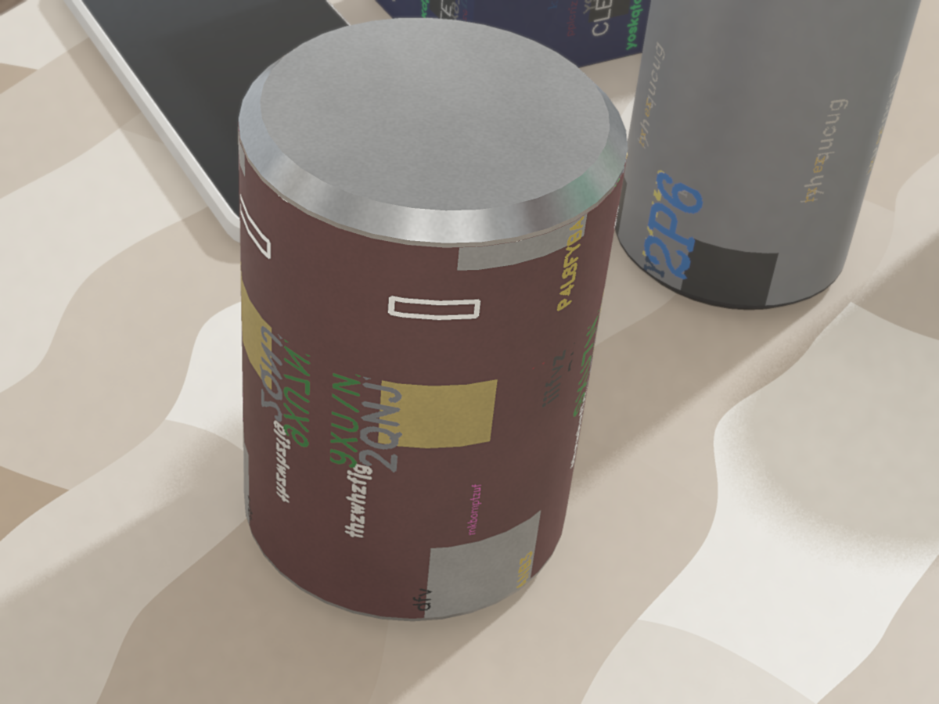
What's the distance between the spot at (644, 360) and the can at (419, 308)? roughly 14.5 cm
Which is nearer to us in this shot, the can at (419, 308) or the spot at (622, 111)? the can at (419, 308)
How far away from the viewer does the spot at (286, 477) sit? roughly 33.8 cm
